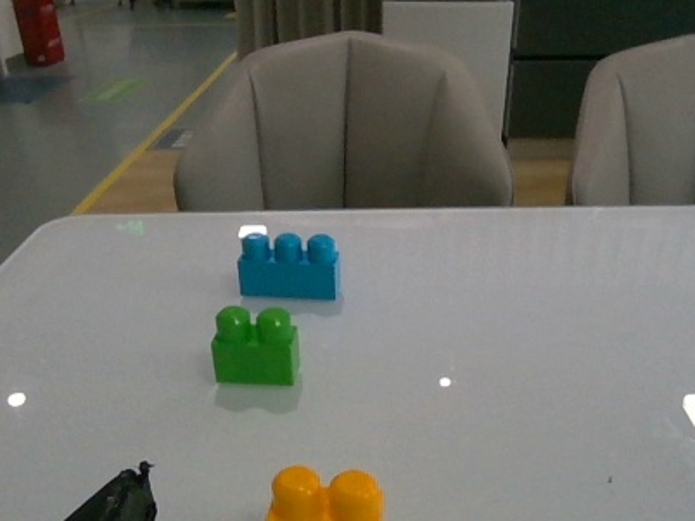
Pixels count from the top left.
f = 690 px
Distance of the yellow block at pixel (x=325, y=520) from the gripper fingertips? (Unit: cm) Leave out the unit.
29
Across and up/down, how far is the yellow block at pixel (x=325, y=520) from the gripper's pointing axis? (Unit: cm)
left 2, down 22
